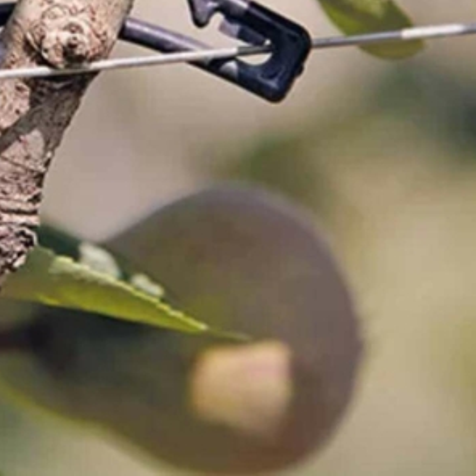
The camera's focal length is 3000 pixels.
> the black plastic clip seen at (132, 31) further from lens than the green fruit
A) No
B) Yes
A)
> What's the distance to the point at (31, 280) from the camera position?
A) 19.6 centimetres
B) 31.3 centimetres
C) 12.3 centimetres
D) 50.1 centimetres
D)
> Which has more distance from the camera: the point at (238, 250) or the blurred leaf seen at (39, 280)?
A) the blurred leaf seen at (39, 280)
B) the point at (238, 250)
B)
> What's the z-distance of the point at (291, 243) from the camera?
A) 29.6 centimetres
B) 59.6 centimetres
B)
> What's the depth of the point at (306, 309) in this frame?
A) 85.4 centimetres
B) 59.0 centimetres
B)
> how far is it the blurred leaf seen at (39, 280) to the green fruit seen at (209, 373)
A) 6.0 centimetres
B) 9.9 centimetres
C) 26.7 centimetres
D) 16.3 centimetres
B)
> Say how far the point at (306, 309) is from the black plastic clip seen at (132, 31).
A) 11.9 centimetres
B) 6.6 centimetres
A)
